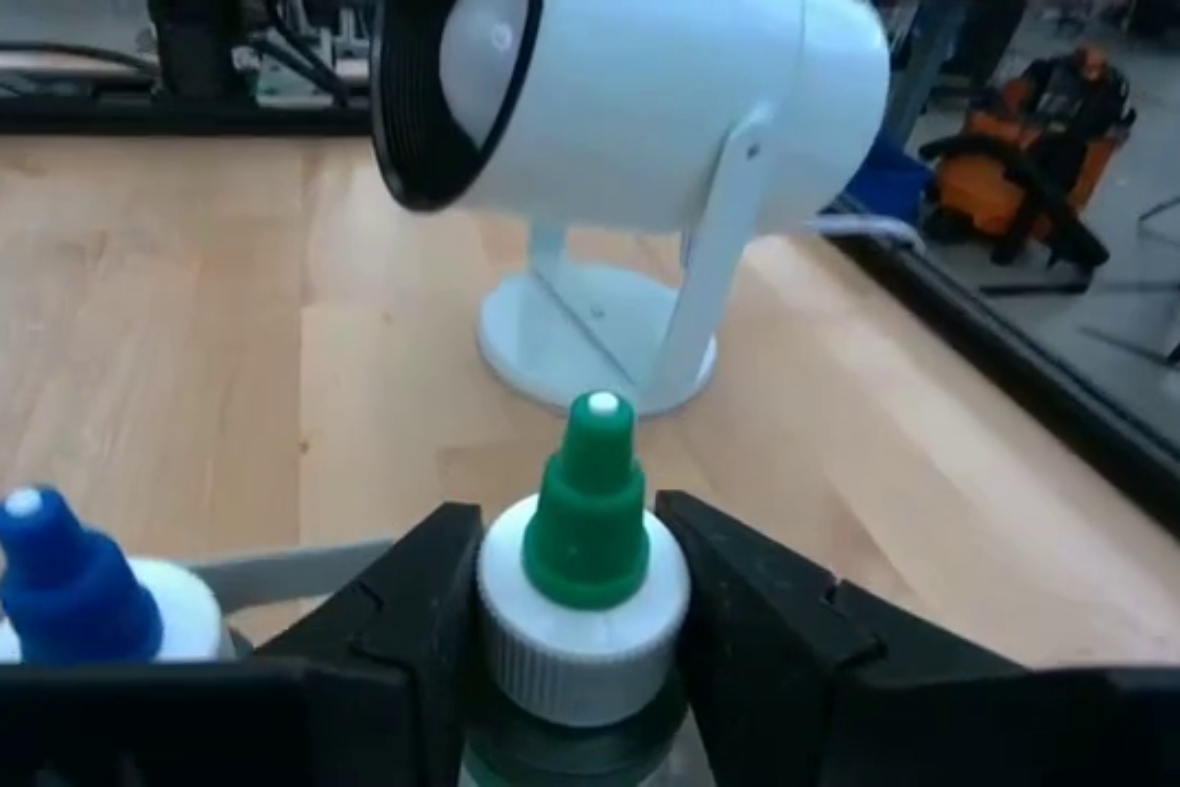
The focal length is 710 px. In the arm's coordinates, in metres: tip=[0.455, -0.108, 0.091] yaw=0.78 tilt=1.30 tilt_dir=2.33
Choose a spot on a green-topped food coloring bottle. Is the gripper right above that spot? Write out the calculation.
Green-topped food coloring bottle: pixel (582, 545)
Where the gripper would land: below the image
Gap right in the image ≈ -0.003 m
Gap up in the image ≈ -0.023 m (as if seen from straight overhead; perspective puts the point's pixel above the landing spot)
Image right, in the arm's axes = (cos(yaw), sin(yaw)) = (cos(0.78), sin(0.78)) = (0.711, 0.703)
Image up, in the arm's axes = (-sin(yaw), cos(yaw)) = (-0.703, 0.711)
Move = gap right * image right + gap up * image up = -0.003 * (0.711, 0.703) + (-0.023) * (-0.703, 0.711) = (0.014, -0.018) m
New position = tip + move = (0.455, -0.108) + (0.014, -0.018) = (0.469, -0.126) m
Distance to move = sqrt(0.014^2 + (-0.018)^2) = 0.023 m
Lined up (within 0.02 m)? 0.023 >= 0.02, so no
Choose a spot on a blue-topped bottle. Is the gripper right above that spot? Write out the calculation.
Blue-topped bottle: pixel (62, 580)
Where the gripper would land: below the image
Gap right in the image ≈ -0.056 m
Gap up in the image ≈ -0.031 m (as if seen from straight overhead; perspective puts the point's pixel above the landing spot)
Image right, in the arm's axes = (cos(yaw), sin(yaw)) = (cos(0.78), sin(0.78)) = (0.711, 0.703)
Image up, in the arm's axes = (-sin(yaw), cos(yaw)) = (-0.703, 0.711)
Move = gap right * image right + gap up * image up = -0.056 * (0.711, 0.703) + (-0.031) * (-0.703, 0.711) = (-0.018, -0.061) m
New position = tip + move = (0.455, -0.108) + (-0.018, -0.061) = (0.437, -0.169) m
Distance to move = sqrt((-0.018)^2 + (-0.061)^2) = 0.064 m
Lined up (within 0.02 m)? 0.064 >= 0.02, so no
